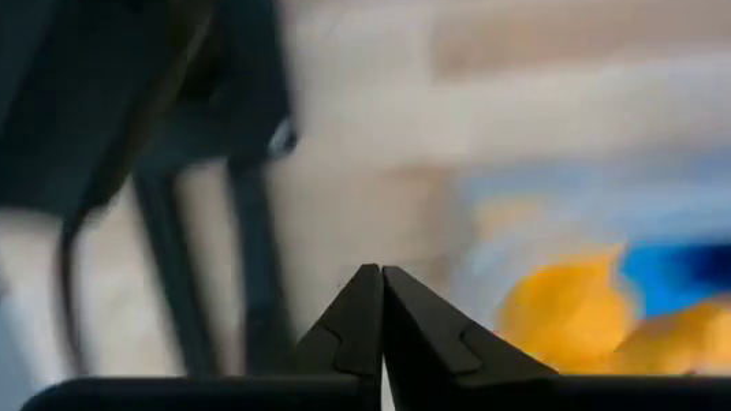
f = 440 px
(1) For this image, determine the depth of the point at [112, 18]. Use millimeters.
Solution: 84 mm.
(2) How far apart, point to point, are the point at [615, 105] and the point at [689, 277] (millimeters)?
Solution: 106 mm.
(3) I'd like the distance from the camera to the point at [454, 212]. Use millimeters.
Solution: 264 mm.
(4) Report the depth value at the point at [213, 105]. Use millimeters.
Solution: 213 mm.
(5) The point at [615, 105] is how far from the camera (millimeters)?
Solution: 247 mm.
(6) Can you estimate how far the point at [610, 238] is from the point at [112, 18] (millimeters)?
Solution: 273 mm.
(7) Estimate depth: the point at [610, 238]. Use millimeters.
Solution: 268 mm.
(8) need distance the point at [465, 148] to the point at [454, 212]
Use millimeters.
Solution: 38 mm.
